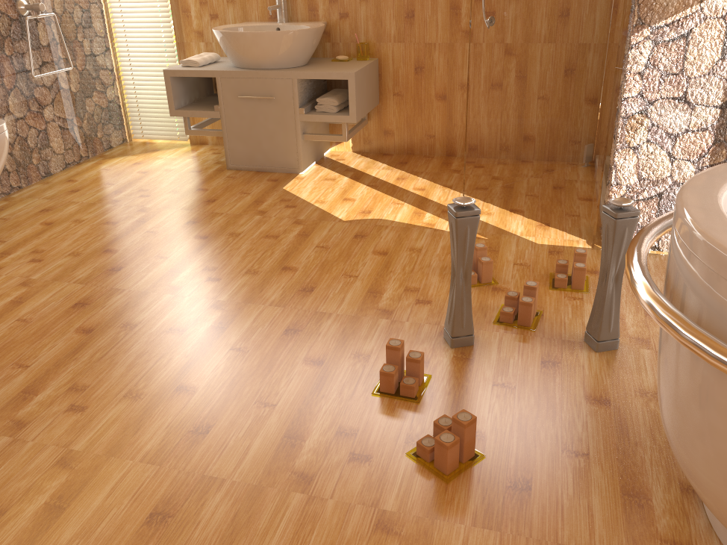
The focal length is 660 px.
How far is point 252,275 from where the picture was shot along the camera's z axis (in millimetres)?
2609

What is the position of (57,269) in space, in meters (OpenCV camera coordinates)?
(-1.26, -0.01, 2.71)

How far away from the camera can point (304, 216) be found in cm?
317

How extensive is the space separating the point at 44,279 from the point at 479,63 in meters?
2.10

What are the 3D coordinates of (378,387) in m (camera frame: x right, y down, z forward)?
(0.04, 0.33, 1.91)

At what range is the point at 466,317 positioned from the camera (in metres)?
2.06

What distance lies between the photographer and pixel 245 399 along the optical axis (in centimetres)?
189

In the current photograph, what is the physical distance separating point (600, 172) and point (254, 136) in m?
1.96

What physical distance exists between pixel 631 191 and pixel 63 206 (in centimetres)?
272

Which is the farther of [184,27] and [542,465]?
[184,27]

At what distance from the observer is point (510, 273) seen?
2.56 m

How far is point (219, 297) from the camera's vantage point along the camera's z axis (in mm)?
2450

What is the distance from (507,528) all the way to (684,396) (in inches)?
18.9

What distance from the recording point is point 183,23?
411 cm

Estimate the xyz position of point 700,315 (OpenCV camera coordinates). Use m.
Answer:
(0.58, 0.07, 1.15)

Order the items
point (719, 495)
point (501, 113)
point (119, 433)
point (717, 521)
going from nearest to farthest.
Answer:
point (719, 495), point (717, 521), point (119, 433), point (501, 113)

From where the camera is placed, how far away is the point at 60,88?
12.7 feet

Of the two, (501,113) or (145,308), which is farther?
(501,113)

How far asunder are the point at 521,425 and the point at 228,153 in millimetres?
2661

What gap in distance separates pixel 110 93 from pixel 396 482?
364 centimetres

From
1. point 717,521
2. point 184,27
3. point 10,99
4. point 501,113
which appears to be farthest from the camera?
point 184,27

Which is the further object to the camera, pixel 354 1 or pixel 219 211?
pixel 354 1

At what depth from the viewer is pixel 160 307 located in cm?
239
